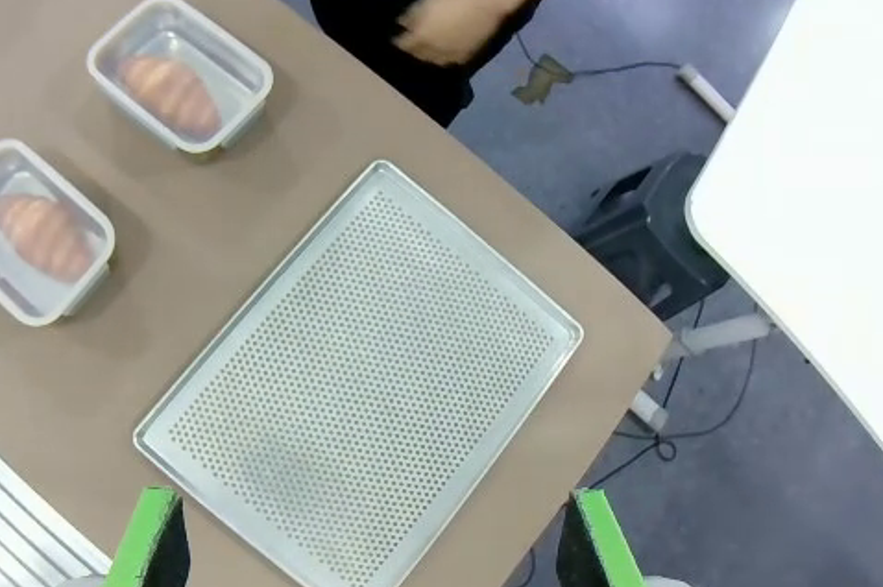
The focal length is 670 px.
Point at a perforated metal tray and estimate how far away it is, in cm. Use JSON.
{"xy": [361, 384], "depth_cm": 69.0}
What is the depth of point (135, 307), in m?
0.670
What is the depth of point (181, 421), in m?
0.656
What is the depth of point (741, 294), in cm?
177.6
